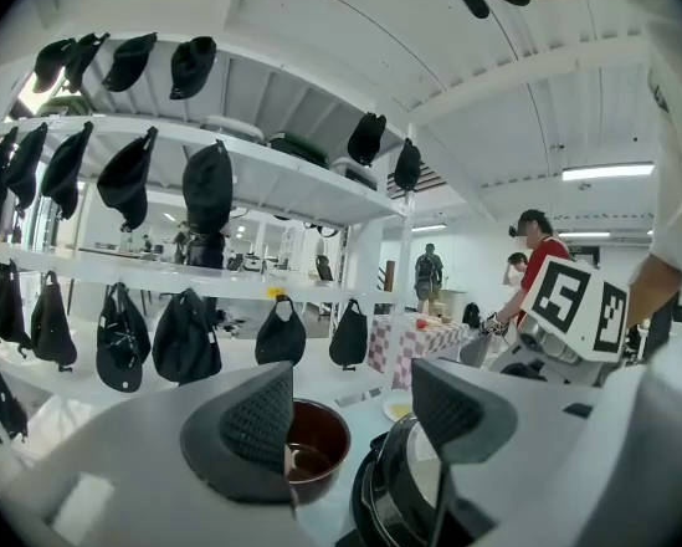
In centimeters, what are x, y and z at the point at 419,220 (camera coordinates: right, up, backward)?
(203.3, 138.3, -454.8)

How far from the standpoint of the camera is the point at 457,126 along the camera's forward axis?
1577 millimetres

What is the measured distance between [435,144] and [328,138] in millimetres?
1770

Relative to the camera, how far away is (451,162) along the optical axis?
2143mm

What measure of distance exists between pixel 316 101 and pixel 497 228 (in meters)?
4.319

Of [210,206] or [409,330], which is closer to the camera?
[210,206]

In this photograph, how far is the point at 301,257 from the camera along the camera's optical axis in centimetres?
463.3

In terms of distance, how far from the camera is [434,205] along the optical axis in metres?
3.554

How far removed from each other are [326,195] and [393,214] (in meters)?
0.339

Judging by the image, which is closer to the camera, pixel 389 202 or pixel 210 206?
pixel 210 206

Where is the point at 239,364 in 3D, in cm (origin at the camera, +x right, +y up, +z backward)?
(-45.8, -40.8, -74.4)

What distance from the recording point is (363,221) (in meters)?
1.157

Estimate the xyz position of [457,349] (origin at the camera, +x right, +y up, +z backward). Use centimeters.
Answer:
(104.7, -70.1, -145.6)

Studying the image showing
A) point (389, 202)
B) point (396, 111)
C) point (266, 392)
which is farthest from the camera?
point (396, 111)

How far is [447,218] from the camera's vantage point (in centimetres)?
413.4

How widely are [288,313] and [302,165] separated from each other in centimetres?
48.2

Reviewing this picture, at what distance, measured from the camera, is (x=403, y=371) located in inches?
44.77

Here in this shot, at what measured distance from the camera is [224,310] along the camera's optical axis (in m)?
2.403

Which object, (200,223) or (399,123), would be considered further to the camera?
(399,123)

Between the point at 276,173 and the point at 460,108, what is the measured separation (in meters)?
2.099

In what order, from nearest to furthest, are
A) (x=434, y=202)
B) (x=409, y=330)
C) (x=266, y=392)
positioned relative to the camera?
(x=266, y=392) → (x=409, y=330) → (x=434, y=202)

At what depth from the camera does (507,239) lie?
10.024 feet

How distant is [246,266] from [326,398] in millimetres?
5250
